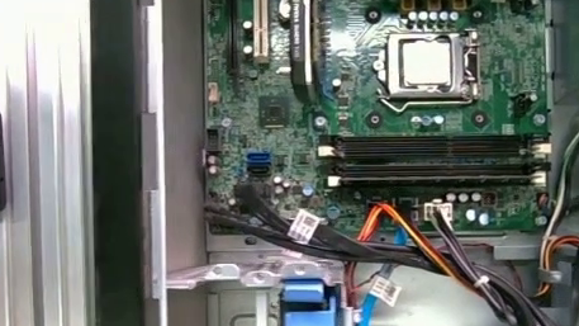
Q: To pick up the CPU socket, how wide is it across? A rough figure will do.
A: 0.05 meters
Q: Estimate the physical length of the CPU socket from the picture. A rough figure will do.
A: 0.07 meters
